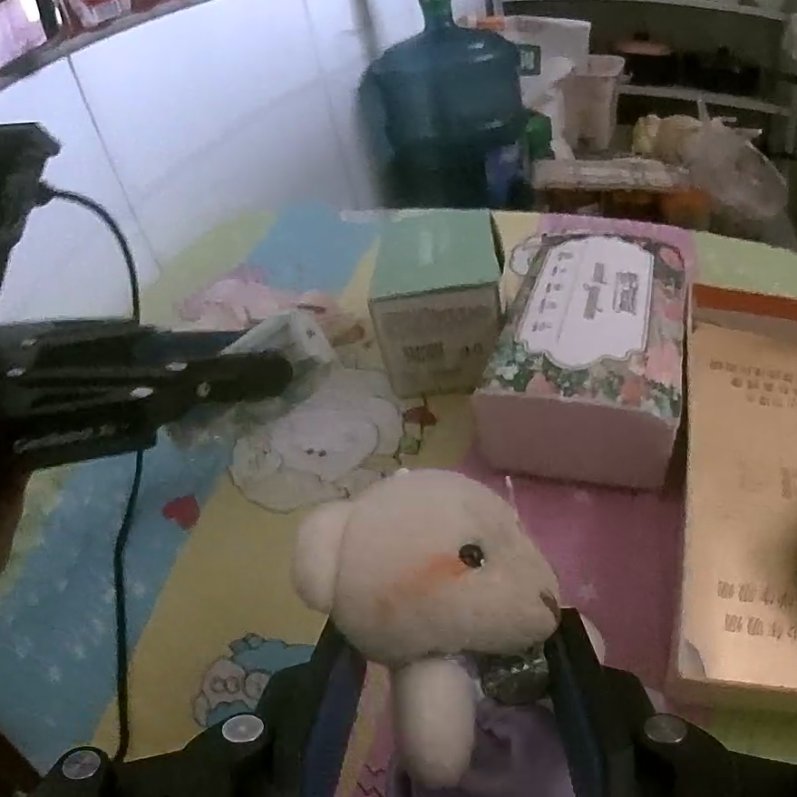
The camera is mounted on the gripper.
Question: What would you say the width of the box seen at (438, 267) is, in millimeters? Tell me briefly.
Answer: I'd say 62 millimeters.

